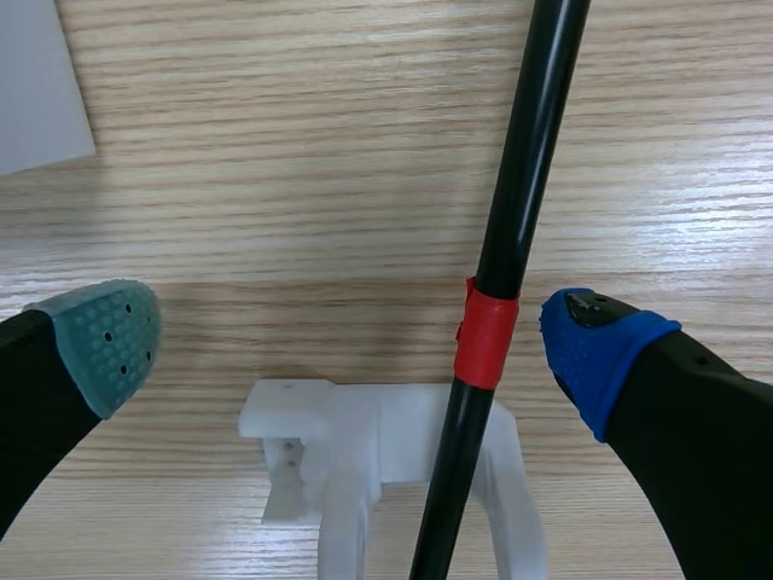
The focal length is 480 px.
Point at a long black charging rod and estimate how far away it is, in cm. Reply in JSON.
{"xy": [557, 27], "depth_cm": 10.1}
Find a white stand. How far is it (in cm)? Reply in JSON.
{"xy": [339, 441], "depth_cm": 14.3}
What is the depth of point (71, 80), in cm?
12.4
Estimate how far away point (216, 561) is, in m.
0.206
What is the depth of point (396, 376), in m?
0.163
